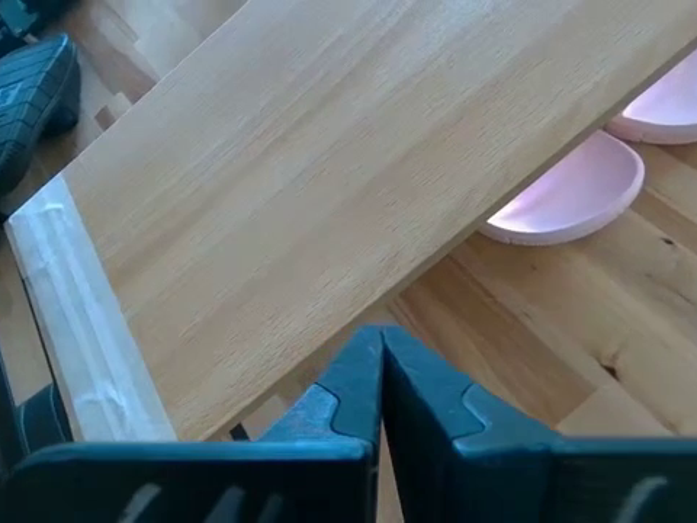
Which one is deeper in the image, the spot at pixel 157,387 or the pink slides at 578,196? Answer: the pink slides at 578,196
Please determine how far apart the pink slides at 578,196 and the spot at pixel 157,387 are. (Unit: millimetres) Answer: 270 millimeters
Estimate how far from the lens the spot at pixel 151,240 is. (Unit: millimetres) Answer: 244 millimeters
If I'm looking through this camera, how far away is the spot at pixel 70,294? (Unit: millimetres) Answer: 250 millimeters
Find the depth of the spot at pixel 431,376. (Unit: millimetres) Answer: 78 millimeters
